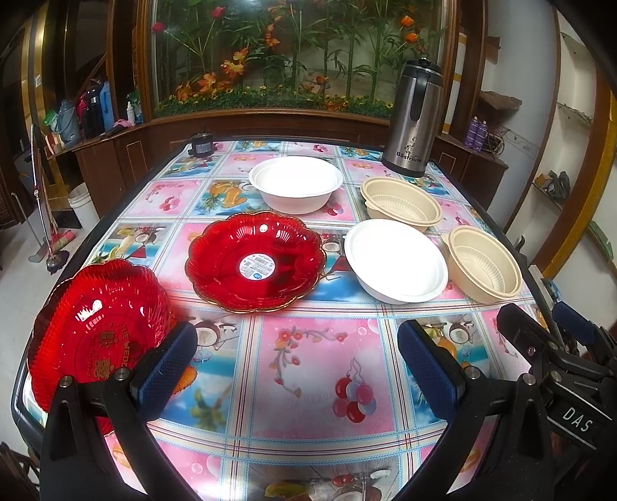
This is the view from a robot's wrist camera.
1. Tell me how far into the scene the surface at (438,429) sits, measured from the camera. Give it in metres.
0.144 m
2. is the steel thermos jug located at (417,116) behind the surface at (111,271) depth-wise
Yes
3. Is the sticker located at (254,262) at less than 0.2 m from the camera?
No
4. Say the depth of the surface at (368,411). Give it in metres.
0.168 m
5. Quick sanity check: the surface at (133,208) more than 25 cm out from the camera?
Yes
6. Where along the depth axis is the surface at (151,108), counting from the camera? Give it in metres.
1.050 m
